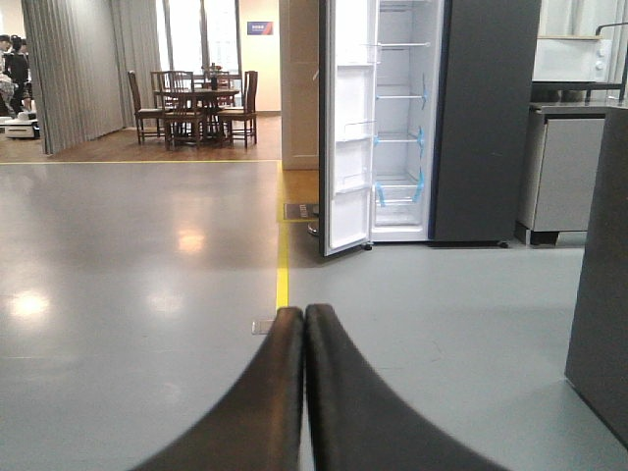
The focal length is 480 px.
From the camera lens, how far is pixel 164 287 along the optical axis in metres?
2.370

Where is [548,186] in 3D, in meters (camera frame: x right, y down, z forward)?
(1.390, -0.158, 2.762)

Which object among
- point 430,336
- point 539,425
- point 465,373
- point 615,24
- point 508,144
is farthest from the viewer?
point 615,24

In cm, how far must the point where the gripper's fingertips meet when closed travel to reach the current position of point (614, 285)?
152.7

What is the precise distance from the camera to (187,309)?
7.002 ft

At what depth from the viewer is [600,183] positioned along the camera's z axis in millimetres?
1414

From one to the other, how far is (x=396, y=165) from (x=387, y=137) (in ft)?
0.646

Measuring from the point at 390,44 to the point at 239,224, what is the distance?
1505 millimetres

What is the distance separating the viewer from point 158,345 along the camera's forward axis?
1.859m

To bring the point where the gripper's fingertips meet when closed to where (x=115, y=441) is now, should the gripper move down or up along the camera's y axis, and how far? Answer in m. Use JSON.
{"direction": "down", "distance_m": 0.614}

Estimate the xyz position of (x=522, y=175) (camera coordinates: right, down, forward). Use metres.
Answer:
(1.310, -0.236, 2.902)

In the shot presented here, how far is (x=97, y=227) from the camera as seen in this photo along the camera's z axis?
3.327m

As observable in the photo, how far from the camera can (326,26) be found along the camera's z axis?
7.318 feet

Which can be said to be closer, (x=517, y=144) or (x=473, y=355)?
(x=473, y=355)

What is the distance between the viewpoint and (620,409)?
1.352m

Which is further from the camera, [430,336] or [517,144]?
[517,144]

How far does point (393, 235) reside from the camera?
2.885 meters

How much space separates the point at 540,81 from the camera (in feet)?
9.277

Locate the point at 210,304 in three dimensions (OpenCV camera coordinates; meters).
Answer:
(-0.411, 0.403, 2.172)

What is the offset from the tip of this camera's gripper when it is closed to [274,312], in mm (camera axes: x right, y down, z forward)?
(-121, 392, 1967)

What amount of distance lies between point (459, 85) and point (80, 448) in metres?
2.317

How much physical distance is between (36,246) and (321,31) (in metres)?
2.118

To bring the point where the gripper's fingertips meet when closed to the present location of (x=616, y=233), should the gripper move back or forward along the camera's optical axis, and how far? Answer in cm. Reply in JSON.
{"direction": "forward", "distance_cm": 123.1}

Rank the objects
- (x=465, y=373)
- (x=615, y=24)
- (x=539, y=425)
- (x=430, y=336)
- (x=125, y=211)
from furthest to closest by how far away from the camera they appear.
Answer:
(x=125, y=211) > (x=615, y=24) > (x=430, y=336) > (x=465, y=373) > (x=539, y=425)

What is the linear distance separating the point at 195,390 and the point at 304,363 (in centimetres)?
163.8

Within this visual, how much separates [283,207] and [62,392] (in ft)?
7.580

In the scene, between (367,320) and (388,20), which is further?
(388,20)
